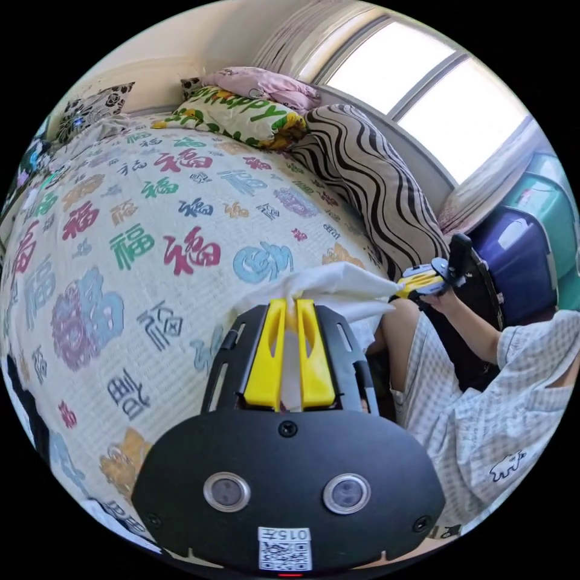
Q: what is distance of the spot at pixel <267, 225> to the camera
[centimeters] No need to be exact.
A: Roughly 42cm.
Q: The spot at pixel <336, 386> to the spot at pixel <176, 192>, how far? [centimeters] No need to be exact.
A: Roughly 52cm.
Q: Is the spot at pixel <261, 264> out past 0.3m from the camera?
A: Yes.
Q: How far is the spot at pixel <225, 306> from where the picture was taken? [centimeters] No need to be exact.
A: Roughly 29cm.
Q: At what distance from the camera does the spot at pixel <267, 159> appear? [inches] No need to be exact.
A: Roughly 26in.
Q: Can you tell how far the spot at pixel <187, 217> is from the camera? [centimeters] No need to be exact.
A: Roughly 32cm.
